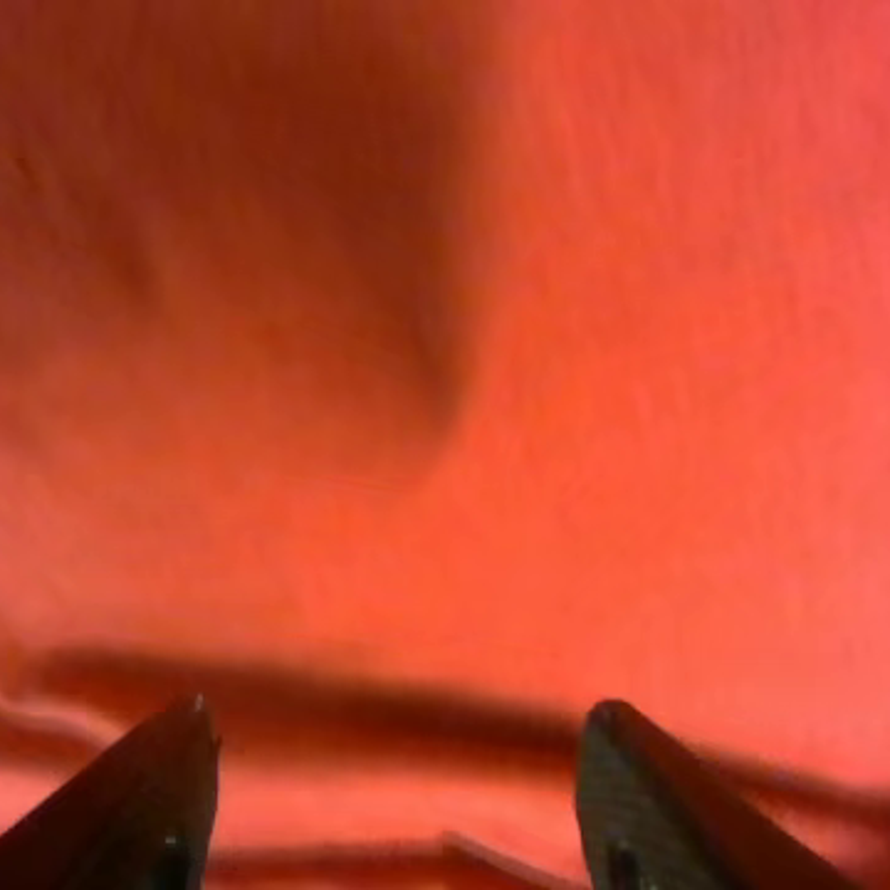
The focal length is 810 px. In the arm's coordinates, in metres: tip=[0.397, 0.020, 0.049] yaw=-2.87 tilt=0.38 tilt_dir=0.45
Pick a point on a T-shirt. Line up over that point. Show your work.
T-shirt: pixel (433, 369)
Where the gripper would land: (513, 501)
Gap right in the picture ≈ -0.015 m
Gap up in the picture ≈ 0.023 m
Picture right, in the arm's axes = (cos(yaw), sin(yaw)) = (cos(-2.87), sin(-2.87)) = (-0.963, -0.268)
Picture up, in the arm's axes = (-sin(yaw), cos(yaw)) = (0.268, -0.963)
Move = gap right × picture right + gap up × picture up = -0.015 × (-0.963, -0.268) + 0.023 × (0.268, -0.963) = (0.021, -0.018) m
New position = tip + move = (0.397, 0.020) + (0.021, -0.018) = (0.418, 0.002) m
Distance to move = √(0.021² + (-0.018)²) = 0.028 m
Lined up before the move (within 0.02 m)? 0.028 ≥ 0.02, so no
